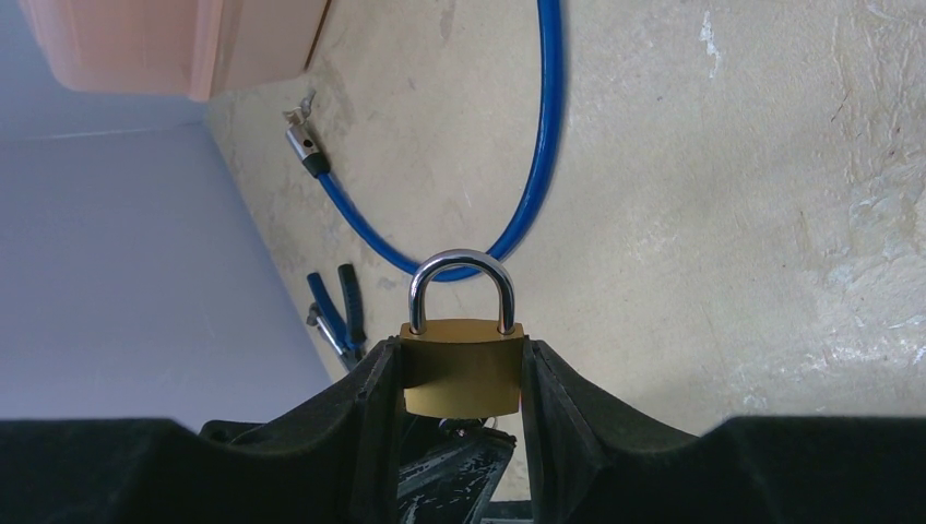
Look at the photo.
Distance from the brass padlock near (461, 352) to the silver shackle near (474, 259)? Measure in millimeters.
29 millimeters.
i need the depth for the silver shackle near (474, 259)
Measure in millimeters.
145 millimeters.
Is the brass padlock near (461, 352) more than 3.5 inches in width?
No.
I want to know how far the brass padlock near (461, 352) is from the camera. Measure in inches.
5.8 inches.
